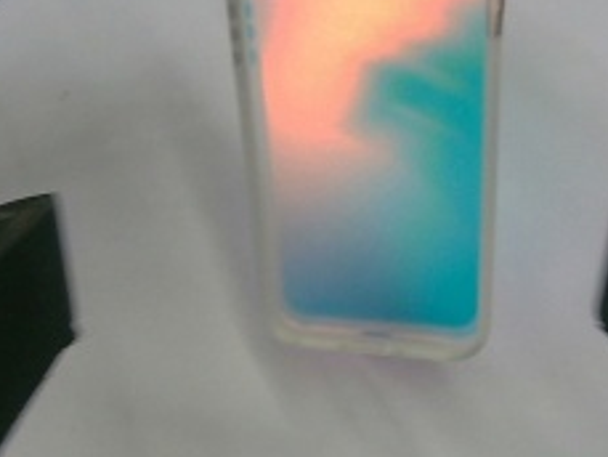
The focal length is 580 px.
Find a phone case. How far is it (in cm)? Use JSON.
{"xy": [367, 19], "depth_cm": 14.8}
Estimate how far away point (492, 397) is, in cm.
20.8
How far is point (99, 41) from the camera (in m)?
0.391
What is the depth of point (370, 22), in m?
0.148
